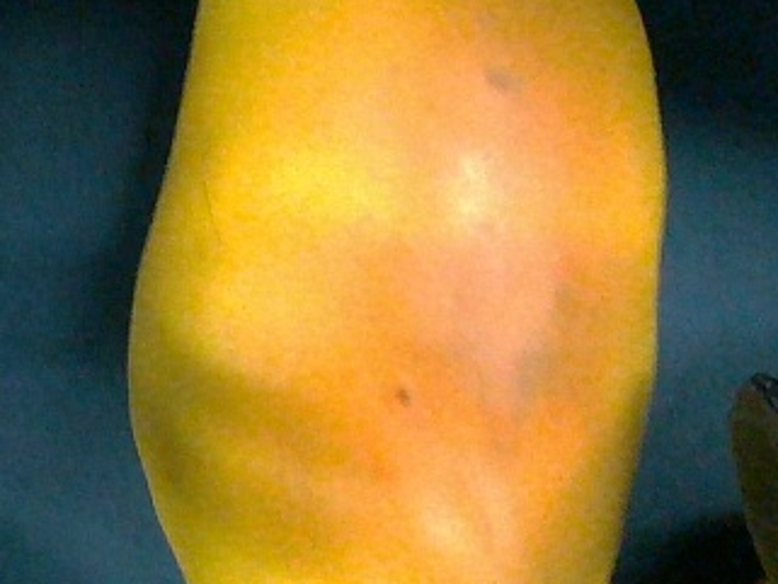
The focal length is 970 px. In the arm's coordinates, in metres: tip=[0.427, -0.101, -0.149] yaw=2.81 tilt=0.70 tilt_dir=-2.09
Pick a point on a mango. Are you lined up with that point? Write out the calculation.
Mango: pixel (398, 202)
Going straight down, the gripper lands at: (328, 402)
Gap right in the picture ≈ 0.005 m
Gap up in the picture ≈ 0.020 m
Picture right, in the arm's axes = (cos(yaw), sin(yaw)) = (cos(2.81), sin(2.81)) = (-0.946, 0.326)
Picture up, in the arm's axes = (-sin(yaw), cos(yaw)) = (-0.326, -0.946)
Move = gap right × picture right + gap up × picture up = 0.005 × (-0.946, 0.326) + 0.020 × (-0.326, -0.946) = (-0.011, -0.017) m
New position = tip + move = (0.427, -0.101) + (-0.011, -0.017) = (0.416, -0.118) m
Length of the move = √((-0.011)² + (-0.017)²) = 0.02025 m
Lined up (within 0.02 m)? 0.02025 ≥ 0.02, so no
